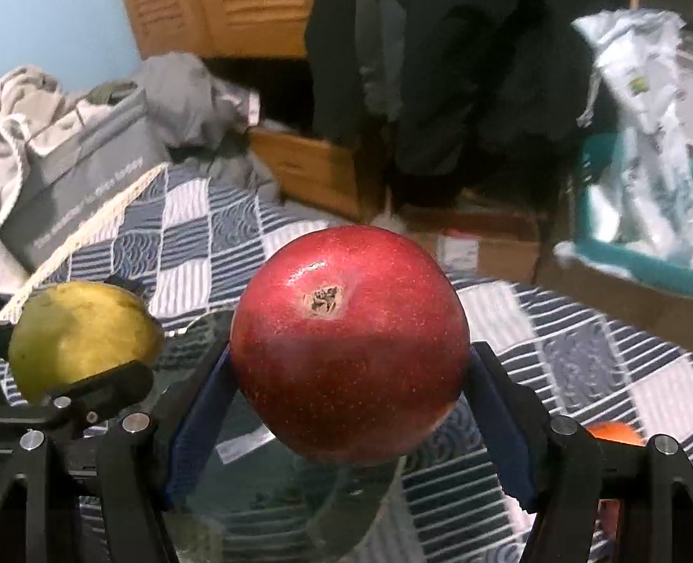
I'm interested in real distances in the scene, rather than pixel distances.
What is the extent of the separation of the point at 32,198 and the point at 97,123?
0.499 ft

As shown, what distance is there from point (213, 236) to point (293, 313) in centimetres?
39.8

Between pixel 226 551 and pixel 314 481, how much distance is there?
9.2 centimetres

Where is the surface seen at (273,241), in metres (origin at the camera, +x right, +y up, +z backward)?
(-0.082, 0.044, -0.424)

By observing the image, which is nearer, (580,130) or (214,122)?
(580,130)

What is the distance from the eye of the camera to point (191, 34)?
0.761 m

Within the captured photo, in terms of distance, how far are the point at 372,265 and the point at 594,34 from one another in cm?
44.9

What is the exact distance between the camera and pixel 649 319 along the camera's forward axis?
1.406 feet

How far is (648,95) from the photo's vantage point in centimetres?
32.3

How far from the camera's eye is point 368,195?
89.8cm

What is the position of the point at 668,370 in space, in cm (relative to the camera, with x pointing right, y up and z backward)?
(28.8, -8.9, -25.0)

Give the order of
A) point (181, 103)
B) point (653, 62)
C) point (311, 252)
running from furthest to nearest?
point (181, 103)
point (653, 62)
point (311, 252)

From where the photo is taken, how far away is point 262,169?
37.47 inches

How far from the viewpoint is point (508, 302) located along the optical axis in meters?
0.322

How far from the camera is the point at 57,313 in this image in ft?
0.430

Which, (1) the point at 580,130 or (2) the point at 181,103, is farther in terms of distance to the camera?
(2) the point at 181,103

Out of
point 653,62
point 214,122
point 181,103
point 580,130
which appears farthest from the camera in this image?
point 214,122

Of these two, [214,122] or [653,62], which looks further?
[214,122]

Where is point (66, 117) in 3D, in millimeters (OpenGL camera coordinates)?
(-492, 273, -496)

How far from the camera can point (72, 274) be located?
1.410 feet

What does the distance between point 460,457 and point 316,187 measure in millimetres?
781

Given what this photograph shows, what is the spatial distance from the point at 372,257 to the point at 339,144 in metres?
0.754

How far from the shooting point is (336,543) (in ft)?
0.739
